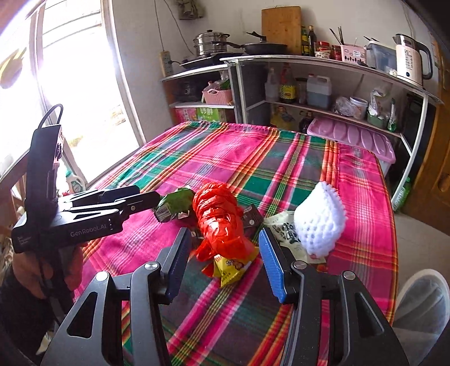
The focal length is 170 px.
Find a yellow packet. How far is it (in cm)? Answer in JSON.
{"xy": [230, 271], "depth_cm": 14.6}
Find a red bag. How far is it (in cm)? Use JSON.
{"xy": [214, 205], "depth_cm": 17.2}
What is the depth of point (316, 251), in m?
0.14
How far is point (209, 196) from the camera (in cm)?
18.5
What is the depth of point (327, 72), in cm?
78.5
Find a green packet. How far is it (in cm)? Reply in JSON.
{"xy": [175, 205], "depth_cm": 21.7}
